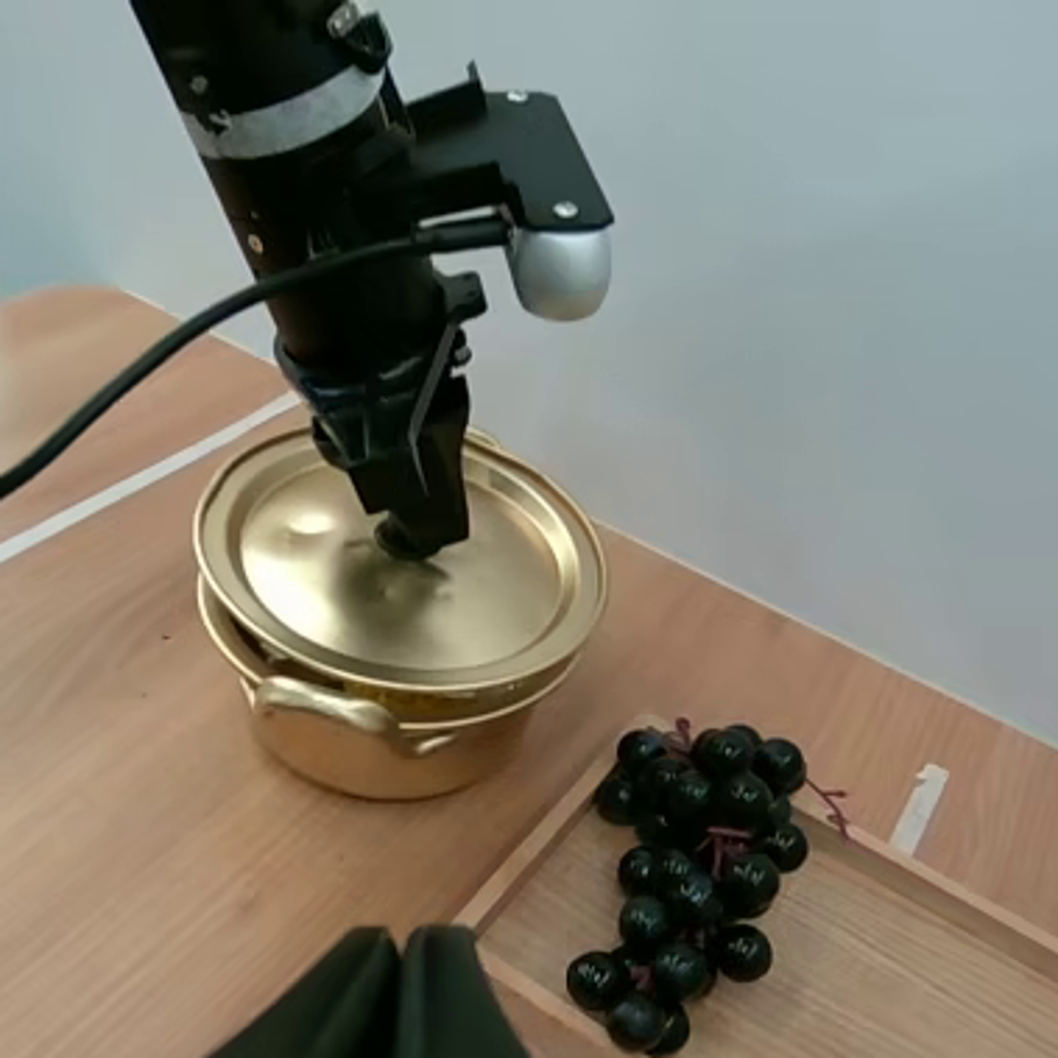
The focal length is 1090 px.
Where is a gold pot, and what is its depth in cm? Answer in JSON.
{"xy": [395, 676], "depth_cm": 40.0}
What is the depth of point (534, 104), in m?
0.344
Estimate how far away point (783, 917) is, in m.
0.447
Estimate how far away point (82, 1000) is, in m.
0.383
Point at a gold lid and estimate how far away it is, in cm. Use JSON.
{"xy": [481, 615], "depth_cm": 44.6}
